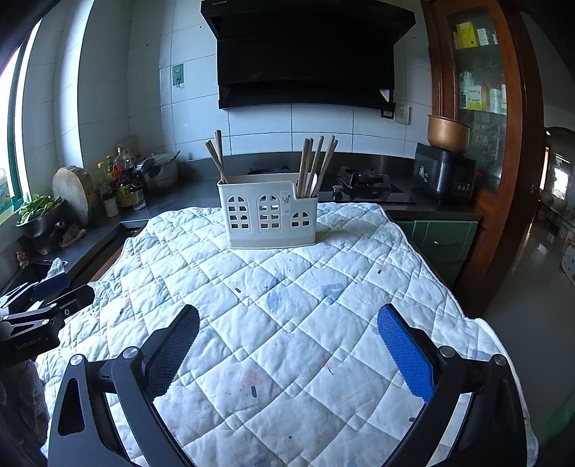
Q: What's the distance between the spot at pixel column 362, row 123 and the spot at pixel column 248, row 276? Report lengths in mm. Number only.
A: 1069
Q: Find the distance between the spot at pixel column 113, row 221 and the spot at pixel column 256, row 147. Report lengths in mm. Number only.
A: 804
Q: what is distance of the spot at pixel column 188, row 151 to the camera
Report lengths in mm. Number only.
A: 1089
